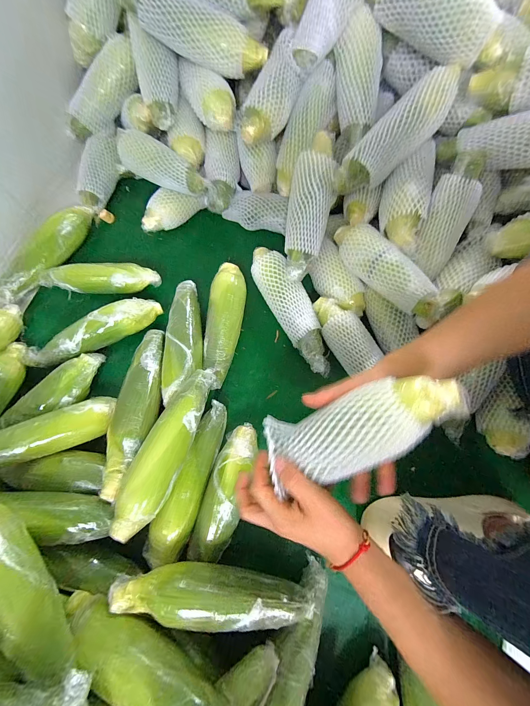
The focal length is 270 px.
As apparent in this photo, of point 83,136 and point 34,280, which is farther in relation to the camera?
point 83,136

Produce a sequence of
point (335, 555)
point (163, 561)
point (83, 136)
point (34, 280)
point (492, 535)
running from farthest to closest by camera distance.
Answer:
point (83, 136) > point (34, 280) > point (163, 561) > point (492, 535) > point (335, 555)

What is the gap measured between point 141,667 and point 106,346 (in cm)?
43.7

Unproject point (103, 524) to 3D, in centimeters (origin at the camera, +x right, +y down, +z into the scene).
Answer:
(-21.4, 22.8, 36.1)

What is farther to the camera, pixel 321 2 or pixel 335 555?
pixel 321 2

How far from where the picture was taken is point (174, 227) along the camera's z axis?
23.05 inches

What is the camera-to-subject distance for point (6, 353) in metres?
0.472

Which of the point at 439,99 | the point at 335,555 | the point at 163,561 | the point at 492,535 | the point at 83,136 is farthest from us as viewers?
the point at 83,136

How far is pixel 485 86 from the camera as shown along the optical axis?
0.421 meters

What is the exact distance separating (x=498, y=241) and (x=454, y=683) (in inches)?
20.97

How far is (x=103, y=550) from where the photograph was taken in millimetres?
392

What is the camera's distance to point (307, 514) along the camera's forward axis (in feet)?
0.879

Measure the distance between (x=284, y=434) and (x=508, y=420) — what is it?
385 mm

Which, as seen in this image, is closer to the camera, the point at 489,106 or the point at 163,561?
the point at 163,561

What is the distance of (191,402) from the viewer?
398mm

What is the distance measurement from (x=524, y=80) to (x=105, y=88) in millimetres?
724

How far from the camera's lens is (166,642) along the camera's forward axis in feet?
1.026

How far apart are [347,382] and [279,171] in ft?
1.483

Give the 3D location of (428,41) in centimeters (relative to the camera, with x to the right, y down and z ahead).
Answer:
(25.1, -47.8, 41.8)

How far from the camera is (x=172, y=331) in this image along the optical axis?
1.551ft

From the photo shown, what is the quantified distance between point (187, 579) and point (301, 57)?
2.589 feet

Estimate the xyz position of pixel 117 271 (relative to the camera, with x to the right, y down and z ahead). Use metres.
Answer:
(-0.274, -0.152, 0.505)

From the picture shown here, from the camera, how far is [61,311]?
1.799 ft
